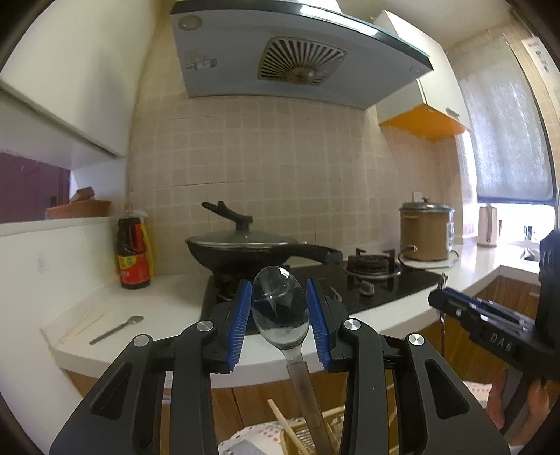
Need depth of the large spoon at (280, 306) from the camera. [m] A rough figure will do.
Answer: 0.11 m
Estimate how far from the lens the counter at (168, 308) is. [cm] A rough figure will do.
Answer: 48 cm
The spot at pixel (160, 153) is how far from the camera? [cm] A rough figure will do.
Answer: 75 cm
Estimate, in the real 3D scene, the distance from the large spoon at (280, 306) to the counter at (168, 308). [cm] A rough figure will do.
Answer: 49 cm
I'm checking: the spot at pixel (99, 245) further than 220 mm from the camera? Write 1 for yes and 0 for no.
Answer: 1
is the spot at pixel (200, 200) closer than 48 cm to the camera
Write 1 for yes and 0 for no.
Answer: 0
